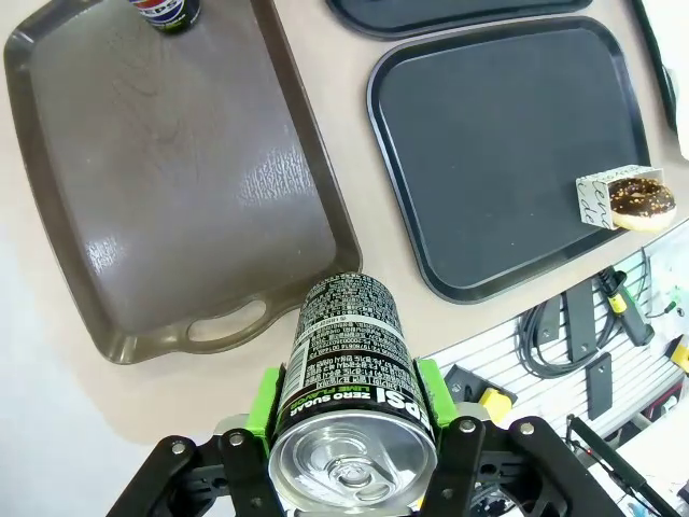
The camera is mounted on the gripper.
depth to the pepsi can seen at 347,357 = 11.7 cm.
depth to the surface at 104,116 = 29.6 cm.
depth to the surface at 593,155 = 37.9 cm.
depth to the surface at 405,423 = 9.4 cm.
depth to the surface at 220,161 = 32.7 cm.
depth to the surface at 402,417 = 9.5 cm.
